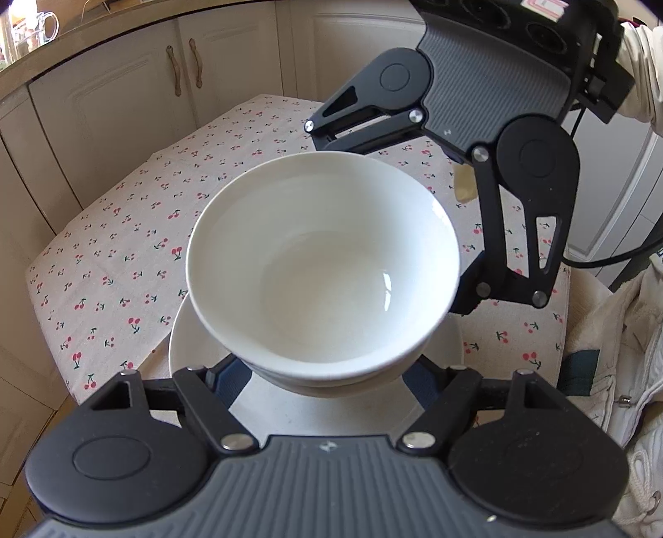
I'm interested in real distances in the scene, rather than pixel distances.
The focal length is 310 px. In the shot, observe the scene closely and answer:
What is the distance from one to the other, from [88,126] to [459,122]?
2.263 ft

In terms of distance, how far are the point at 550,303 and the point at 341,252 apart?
8.40 inches

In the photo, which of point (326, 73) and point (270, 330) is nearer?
point (270, 330)

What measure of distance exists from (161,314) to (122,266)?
93mm

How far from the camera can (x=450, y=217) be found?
0.998 feet

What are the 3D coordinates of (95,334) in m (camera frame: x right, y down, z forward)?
(-0.220, 0.052, 0.228)

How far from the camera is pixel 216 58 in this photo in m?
0.63

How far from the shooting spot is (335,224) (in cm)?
16.0

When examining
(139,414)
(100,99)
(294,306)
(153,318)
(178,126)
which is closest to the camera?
(139,414)

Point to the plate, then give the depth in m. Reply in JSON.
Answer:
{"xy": [187, 344], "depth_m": 0.184}

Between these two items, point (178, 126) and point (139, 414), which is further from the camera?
point (178, 126)

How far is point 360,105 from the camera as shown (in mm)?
153

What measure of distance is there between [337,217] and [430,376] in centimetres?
9.2

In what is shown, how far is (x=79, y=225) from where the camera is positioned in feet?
1.06

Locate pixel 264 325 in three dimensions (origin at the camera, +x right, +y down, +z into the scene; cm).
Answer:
(-2.9, 2.1, 13.7)

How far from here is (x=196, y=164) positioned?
0.39 metres

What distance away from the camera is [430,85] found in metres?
0.13

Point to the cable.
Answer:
(622,257)

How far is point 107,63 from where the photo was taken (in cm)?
39.4

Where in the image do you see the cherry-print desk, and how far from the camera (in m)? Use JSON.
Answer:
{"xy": [104, 248], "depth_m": 0.294}
